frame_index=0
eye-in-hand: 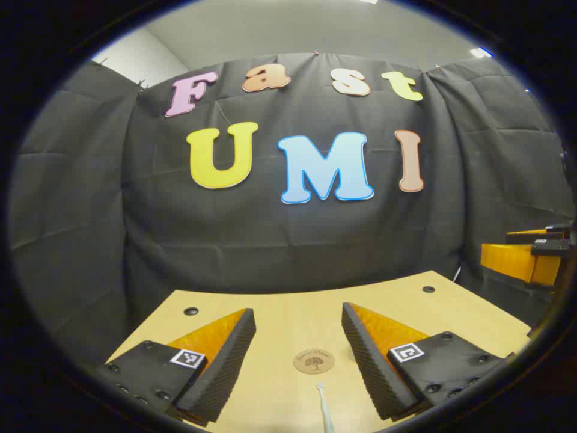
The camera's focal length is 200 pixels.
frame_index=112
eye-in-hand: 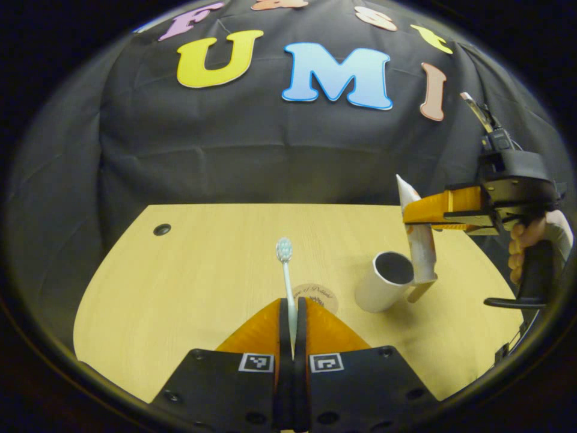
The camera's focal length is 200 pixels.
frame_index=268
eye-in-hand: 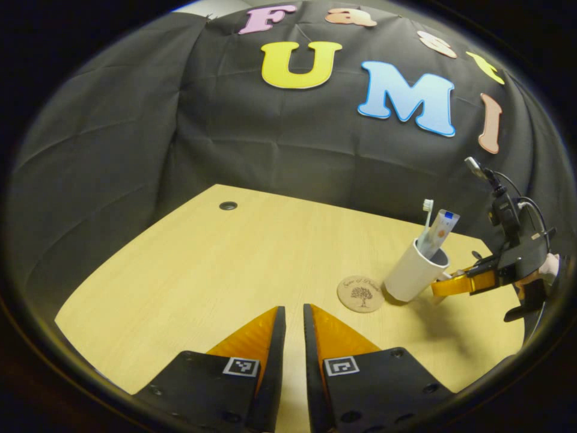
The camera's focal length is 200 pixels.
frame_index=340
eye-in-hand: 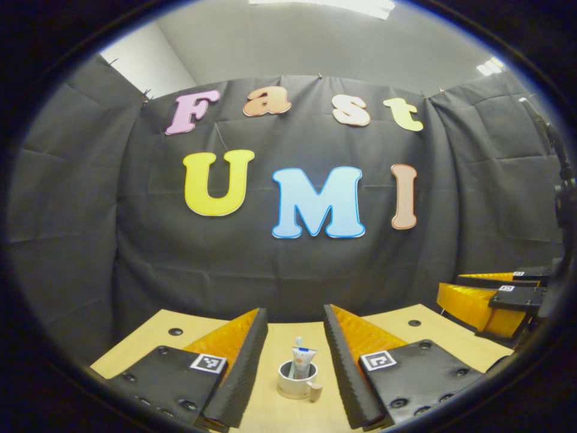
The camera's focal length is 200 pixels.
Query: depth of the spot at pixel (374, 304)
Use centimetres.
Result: 77.4
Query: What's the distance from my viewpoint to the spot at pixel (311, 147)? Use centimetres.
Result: 87.4
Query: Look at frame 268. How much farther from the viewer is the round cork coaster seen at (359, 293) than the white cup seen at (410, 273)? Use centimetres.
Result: 6.1
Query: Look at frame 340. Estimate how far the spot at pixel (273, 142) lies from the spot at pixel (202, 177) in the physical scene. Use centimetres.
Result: 40.5
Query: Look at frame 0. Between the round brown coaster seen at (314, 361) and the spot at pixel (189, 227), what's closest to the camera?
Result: round brown coaster seen at (314, 361)
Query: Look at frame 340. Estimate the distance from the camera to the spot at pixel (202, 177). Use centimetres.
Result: 86.5
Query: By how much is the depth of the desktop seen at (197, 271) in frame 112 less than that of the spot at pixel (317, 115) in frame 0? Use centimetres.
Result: 26.7
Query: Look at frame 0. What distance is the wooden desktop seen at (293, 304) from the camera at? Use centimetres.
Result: 61.8
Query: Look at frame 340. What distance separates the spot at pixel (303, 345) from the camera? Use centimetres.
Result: 50.6
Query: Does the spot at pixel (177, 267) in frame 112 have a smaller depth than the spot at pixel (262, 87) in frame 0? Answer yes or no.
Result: Yes.
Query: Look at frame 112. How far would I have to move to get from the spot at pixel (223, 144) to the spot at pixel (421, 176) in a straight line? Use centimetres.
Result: 81.3
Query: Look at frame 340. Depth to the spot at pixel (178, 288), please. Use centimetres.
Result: 76.6
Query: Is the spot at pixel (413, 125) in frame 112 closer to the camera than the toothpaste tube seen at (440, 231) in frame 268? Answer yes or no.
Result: No.
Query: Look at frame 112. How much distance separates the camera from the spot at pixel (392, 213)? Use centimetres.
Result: 61.4
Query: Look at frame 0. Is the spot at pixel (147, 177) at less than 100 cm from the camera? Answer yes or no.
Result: Yes.
